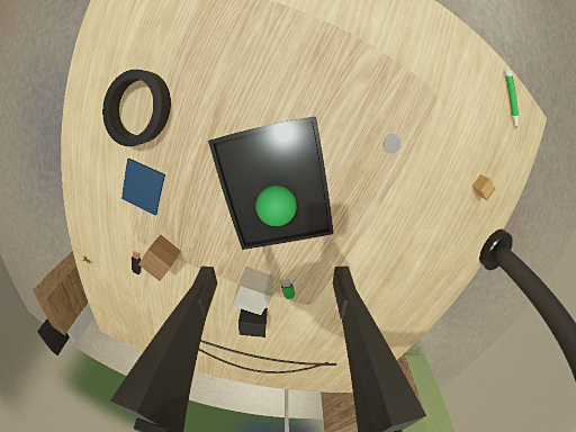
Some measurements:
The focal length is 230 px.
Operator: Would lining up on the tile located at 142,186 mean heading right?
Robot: nope
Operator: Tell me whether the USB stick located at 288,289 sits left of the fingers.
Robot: nope
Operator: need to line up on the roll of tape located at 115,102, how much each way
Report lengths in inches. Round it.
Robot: left by 9 inches, up by 6 inches
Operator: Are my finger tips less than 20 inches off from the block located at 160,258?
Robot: yep
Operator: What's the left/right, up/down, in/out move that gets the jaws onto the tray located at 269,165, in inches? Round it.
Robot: left by 0 inches, up by 1 inch, forward by 6 inches
